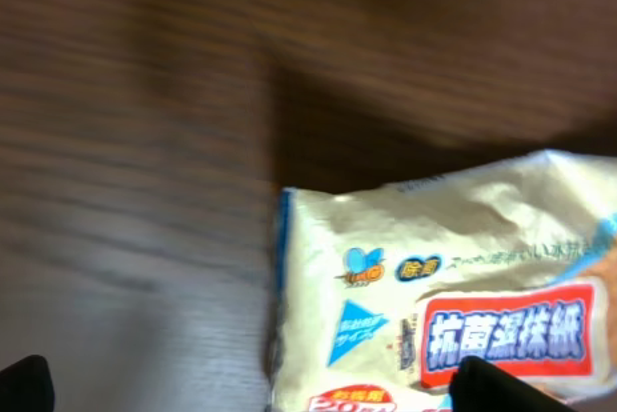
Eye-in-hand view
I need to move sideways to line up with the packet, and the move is 0.10 metres to the right.
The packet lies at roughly 0.18 metres from the camera.
